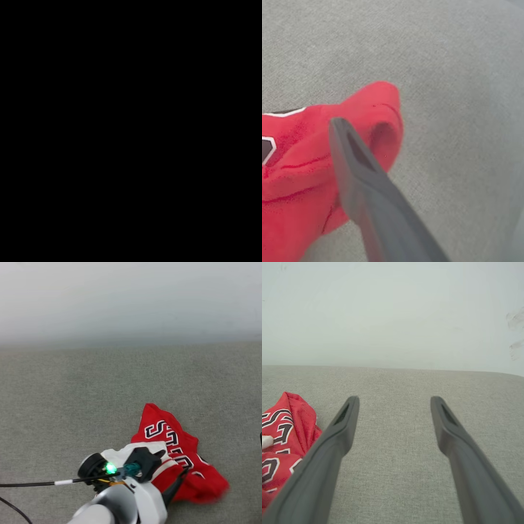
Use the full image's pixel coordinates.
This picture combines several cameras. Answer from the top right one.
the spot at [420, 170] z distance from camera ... 10.7 inches
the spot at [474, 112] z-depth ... 13.0 inches
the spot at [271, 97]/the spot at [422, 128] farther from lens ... The spot at [422, 128]
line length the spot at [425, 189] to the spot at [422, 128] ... 2.3 inches
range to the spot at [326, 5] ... 14.3 inches
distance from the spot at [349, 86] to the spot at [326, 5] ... 5.3 inches
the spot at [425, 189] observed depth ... 10.4 inches
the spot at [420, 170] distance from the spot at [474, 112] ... 3.6 inches
